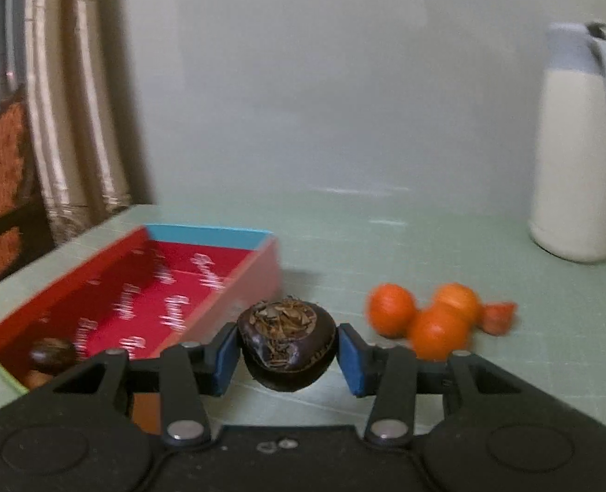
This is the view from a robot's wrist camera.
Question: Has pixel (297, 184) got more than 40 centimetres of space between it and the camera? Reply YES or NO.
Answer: YES

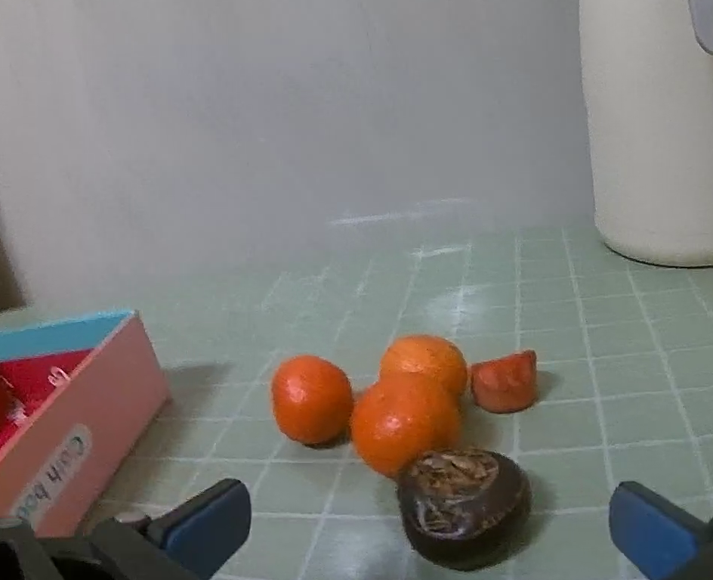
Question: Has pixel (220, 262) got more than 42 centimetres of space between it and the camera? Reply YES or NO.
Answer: YES

